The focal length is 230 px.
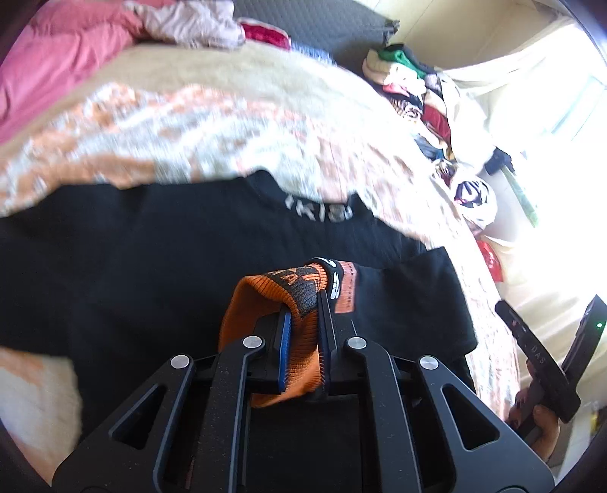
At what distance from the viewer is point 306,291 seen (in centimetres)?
11.0

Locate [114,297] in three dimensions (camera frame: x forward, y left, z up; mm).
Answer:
(123, 135, -40)

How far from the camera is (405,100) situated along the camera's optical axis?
1.192 m

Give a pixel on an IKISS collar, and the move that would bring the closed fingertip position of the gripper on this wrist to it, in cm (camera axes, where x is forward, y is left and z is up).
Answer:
(318, 212), offset (13.3, -1.8, 6.8)

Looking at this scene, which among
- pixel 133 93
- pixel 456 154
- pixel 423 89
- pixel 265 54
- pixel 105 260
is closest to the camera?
pixel 105 260

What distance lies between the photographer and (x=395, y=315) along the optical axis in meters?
0.196

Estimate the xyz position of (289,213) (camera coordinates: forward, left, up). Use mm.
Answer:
(246, 14, 30)

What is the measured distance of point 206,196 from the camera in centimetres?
21.0

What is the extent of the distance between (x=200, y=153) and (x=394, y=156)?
1.603 feet

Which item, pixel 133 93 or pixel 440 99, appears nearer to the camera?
pixel 133 93

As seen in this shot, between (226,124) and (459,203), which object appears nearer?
(226,124)

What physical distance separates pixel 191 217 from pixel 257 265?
0.074 m

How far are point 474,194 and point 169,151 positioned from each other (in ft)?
5.186

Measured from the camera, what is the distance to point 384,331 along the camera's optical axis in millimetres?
184

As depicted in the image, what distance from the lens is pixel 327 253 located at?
0.241 m

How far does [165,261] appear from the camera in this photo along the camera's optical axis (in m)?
0.159

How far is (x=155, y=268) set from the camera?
152mm

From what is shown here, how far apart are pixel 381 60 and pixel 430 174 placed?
1272 millimetres
